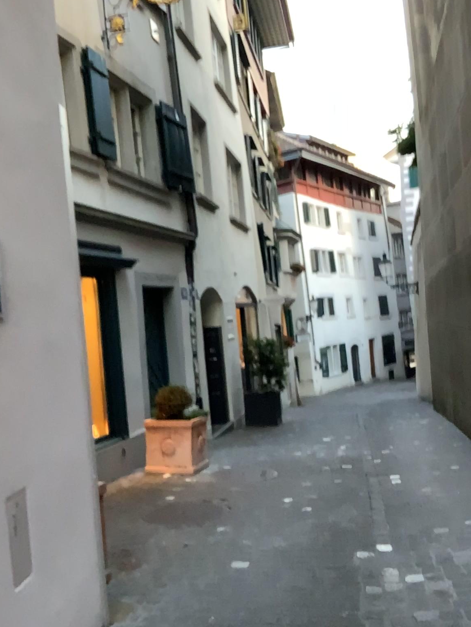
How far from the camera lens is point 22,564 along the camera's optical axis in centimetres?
230

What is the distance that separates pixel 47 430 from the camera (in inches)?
103

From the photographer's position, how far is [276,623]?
3.03 m

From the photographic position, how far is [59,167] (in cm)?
302

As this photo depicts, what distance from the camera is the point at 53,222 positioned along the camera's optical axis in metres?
2.91

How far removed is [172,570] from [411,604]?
134 centimetres

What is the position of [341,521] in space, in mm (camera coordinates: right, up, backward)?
(731, -1444, -4572)

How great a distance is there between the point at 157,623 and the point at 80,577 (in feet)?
1.66

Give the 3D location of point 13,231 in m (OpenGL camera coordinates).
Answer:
(-0.83, 0.31, -2.45)

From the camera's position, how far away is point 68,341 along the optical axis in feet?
9.30

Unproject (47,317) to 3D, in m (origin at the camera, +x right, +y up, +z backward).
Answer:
(-0.79, -0.01, -2.73)

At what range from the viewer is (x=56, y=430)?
2.70 meters

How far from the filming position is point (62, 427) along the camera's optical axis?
109 inches

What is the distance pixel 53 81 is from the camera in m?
2.98

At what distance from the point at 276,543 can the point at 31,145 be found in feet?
9.23
